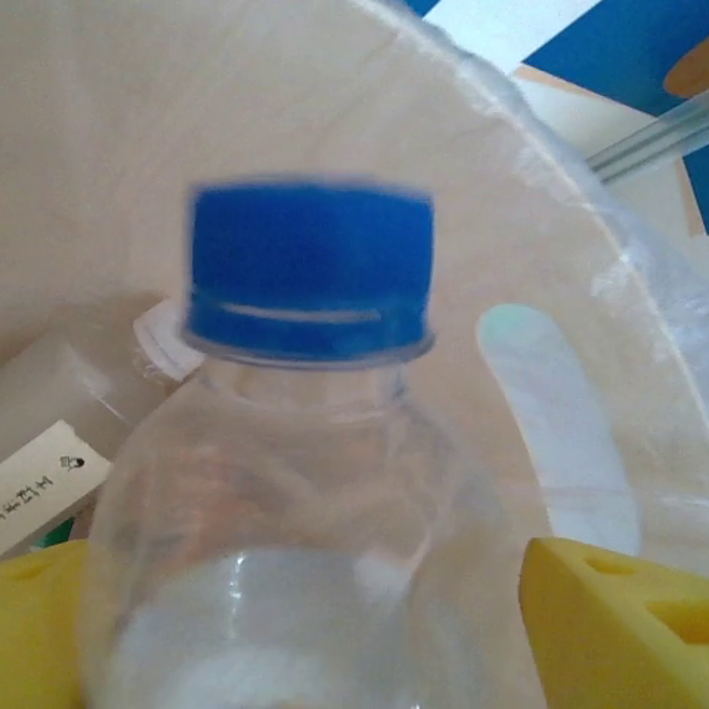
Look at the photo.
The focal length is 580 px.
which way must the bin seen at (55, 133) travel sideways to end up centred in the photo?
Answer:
right
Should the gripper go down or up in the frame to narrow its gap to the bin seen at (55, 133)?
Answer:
up
